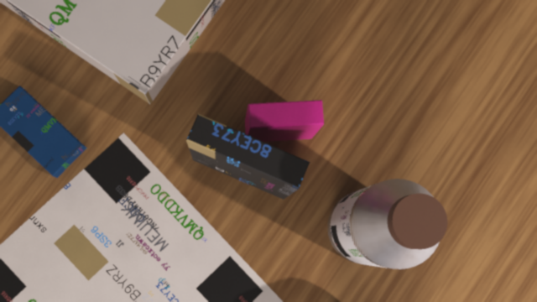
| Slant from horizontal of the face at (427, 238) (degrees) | 0° |
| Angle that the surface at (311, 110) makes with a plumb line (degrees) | 90° |
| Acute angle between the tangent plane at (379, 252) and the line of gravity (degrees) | 23° |
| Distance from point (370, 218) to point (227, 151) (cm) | 9.4 cm |
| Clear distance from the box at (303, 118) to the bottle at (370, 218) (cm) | 5.0 cm |
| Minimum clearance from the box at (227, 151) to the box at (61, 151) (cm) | 7.9 cm |
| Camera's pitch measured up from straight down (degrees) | 8° |
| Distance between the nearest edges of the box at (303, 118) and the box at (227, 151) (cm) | 1.0 cm |
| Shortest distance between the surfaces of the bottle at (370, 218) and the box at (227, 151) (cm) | 3.6 cm |
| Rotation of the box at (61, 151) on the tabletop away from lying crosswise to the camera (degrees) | 43° |
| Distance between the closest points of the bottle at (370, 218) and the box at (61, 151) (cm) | 18.8 cm |
